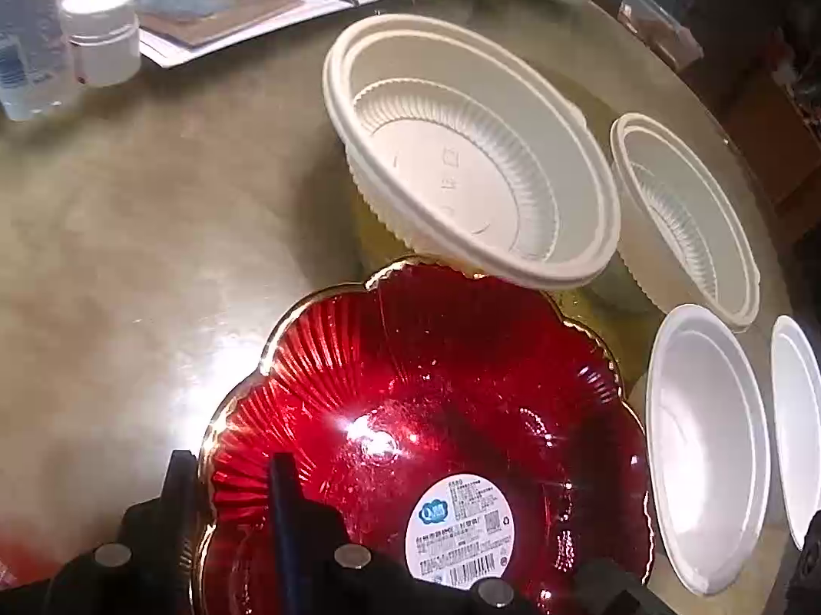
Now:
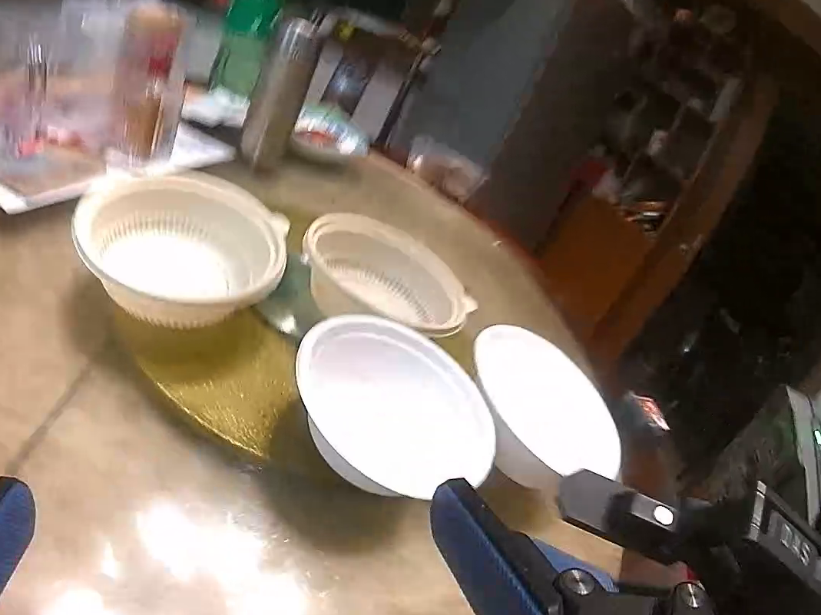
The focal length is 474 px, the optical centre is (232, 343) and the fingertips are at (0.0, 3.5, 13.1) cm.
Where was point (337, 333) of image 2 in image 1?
[677, 332]
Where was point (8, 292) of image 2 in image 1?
[184, 199]
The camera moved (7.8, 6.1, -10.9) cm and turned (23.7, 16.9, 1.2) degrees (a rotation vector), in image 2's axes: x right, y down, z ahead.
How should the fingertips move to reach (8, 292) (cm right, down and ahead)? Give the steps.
Match in image 1: (184, 199)
Lens distortion: large, but it mostly cancels out here
With the camera's turn undone = (184, 199) rotated by (-23.7, -16.9, -1.2) degrees = (36, 400)
Shift in y = 400 - 292 = 108 px
Pixels from centre = 400 - 343 = 57 px
Depth = (focal length · move down - pixels from centre · move ahead) / shift = (474 · 6.1 - 57 · (-10.9)) / 108 = (2891.4 - (-621.3)) / 108 = 3512.7 / 108 = 32.5 cm
Right of the camera ≈ -16.8 cm
Down from the camera ≈ -3.8 cm
From the fingertips = (right, down, depth) - fingertips = (-16.8, -3.8, 32.5) - (0.0, 3.5, 13.1) = (-16.8, -7.3, 19.4) cm
Between the fingers? no
